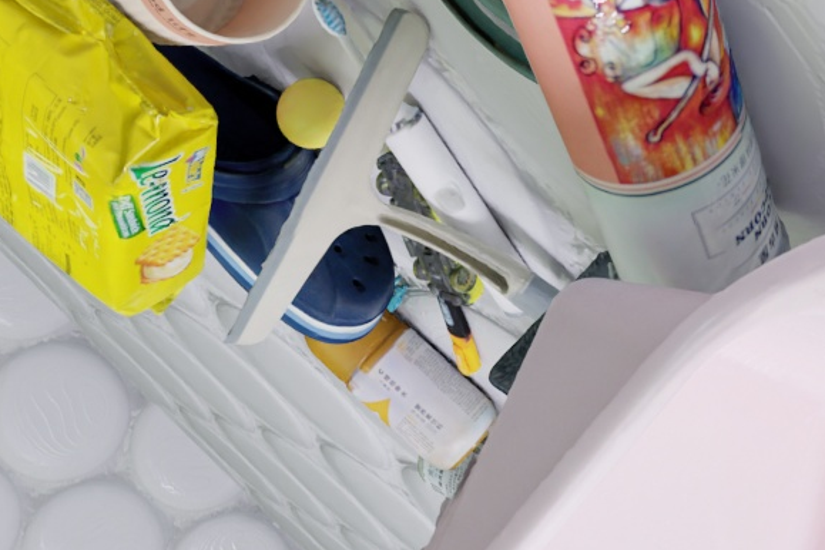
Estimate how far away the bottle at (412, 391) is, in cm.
100.6
